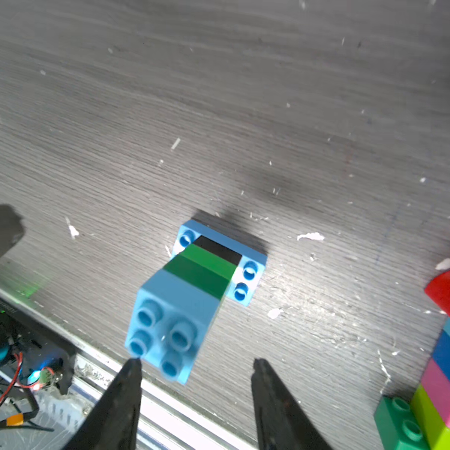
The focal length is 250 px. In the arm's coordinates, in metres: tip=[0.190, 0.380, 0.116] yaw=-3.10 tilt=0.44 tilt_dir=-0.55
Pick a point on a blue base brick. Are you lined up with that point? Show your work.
Blue base brick: at (175, 311)
Going straight down, the gripper lands at: (246, 281)
Offset right in the image ≈ -0.015 m
Offset up in the image ≈ 0.016 m (measured parallel to the ground, though from here the point appears below the landing spot)
Image right, in the arm's axes = (cos(yaw), sin(yaw)) = (cos(-3.10), sin(-3.10)) = (-0.999, -0.042)
Image up, in the arm's axes = (-sin(yaw), cos(yaw)) = (0.042, -0.999)
Move = offset right * image right + offset up * image up = -0.015 * (-0.999, -0.042) + 0.016 * (0.042, -0.999) = (0.016, -0.015) m
Goal = tip + move = (0.190, 0.380) + (0.016, -0.015) = (0.206, 0.365) m
Distance to move = sqrt(0.016^2 + (-0.015)^2) = 0.022 m
Lined up (within 0.02 m)? 0.022 >= 0.02, so no
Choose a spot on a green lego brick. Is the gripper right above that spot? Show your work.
Green lego brick: at (400, 433)
Going straight down, the gripper lands at: (246, 281)
Offset right in the image ≈ 0.096 m
Offset up in the image ≈ -0.074 m
Image right, in the arm's axes = (cos(yaw), sin(yaw)) = (cos(-3.10), sin(-3.10)) = (-0.999, -0.042)
Image up, in the arm's axes = (-sin(yaw), cos(yaw)) = (0.042, -0.999)
Move = offset right * image right + offset up * image up = 0.096 * (-0.999, -0.042) + (-0.074) * (0.042, -0.999) = (-0.099, 0.070) m
Goal = tip + move = (0.190, 0.380) + (-0.099, 0.070) = (0.091, 0.450) m
Distance to move = sqrt((-0.099)^2 + 0.070^2) = 0.121 m
Lined up (within 0.02 m)? 0.121 >= 0.02, so no
